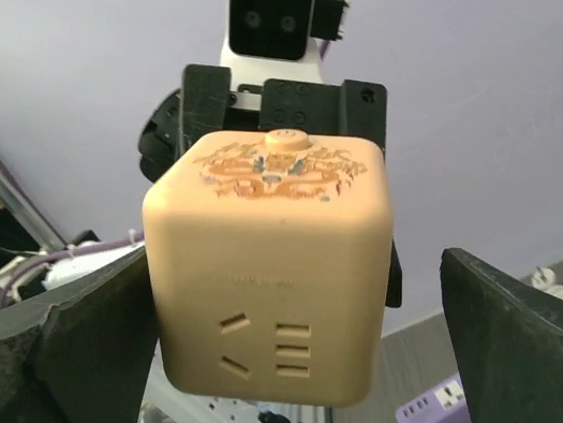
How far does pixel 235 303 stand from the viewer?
4.26 inches

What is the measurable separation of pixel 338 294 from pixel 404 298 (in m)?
0.795

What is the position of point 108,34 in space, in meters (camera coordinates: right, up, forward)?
(-0.248, 0.254, 0.677)

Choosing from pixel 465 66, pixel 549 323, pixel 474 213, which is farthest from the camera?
pixel 474 213

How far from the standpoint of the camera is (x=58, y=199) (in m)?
0.800

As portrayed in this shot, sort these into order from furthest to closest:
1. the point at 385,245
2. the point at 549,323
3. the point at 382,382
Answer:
the point at 382,382 > the point at 385,245 > the point at 549,323

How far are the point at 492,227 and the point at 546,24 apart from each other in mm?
333

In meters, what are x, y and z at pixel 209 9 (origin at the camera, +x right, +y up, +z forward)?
(-0.100, 0.285, 0.652)

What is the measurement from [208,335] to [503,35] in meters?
0.691

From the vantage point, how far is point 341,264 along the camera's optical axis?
0.325 ft

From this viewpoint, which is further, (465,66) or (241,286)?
(465,66)

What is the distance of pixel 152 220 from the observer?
10.3 cm

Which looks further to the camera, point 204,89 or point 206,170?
point 204,89

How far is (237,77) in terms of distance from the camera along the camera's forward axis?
0.246m

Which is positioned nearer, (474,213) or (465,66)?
(465,66)

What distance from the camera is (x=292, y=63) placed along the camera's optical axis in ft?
0.819

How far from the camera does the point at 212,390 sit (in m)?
0.123

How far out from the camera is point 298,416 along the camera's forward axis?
74.9 centimetres

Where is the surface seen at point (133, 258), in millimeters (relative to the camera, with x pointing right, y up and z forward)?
(-39, -12, 127)

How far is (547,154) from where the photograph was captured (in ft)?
2.353

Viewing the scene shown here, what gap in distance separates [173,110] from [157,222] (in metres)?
0.218

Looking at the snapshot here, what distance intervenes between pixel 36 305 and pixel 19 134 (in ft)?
2.504

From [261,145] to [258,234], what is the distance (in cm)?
3.8
